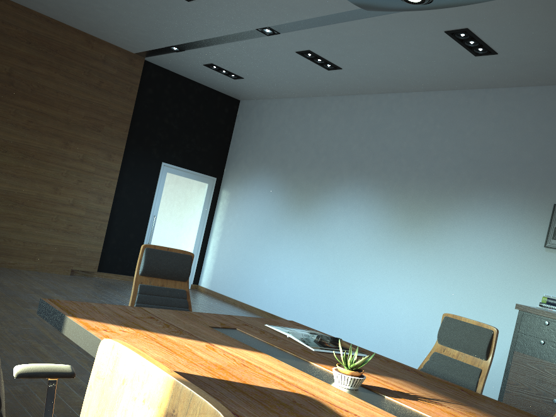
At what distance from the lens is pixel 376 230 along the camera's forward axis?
783 centimetres

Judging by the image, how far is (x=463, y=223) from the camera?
6.90 m

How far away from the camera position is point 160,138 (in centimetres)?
972

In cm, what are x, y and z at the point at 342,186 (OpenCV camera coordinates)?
(97, -32, 845)

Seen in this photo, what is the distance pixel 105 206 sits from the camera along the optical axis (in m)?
9.08

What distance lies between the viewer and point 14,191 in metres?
8.12

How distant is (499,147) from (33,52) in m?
6.49

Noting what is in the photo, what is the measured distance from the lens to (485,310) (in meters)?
6.47

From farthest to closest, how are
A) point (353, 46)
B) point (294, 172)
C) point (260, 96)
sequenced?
point (260, 96)
point (294, 172)
point (353, 46)

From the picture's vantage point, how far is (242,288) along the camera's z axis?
9.65 meters

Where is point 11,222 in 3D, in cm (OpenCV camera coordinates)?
(-392, 20, 812)

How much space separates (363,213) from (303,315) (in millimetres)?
1834

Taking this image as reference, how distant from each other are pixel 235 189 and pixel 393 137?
3.44 metres

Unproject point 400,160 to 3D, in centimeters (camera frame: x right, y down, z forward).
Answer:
(168, -66, 779)

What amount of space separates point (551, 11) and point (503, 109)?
2.09 meters

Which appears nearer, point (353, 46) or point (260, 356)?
point (260, 356)

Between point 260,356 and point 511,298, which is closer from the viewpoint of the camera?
point 260,356

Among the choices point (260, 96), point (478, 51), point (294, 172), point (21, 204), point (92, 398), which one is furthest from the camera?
point (260, 96)

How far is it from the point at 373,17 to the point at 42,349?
4421 millimetres

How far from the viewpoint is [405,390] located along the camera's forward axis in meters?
2.54

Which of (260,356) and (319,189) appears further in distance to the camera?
(319,189)

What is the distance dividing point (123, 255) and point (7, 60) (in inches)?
137

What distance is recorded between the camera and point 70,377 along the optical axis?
2.08 m
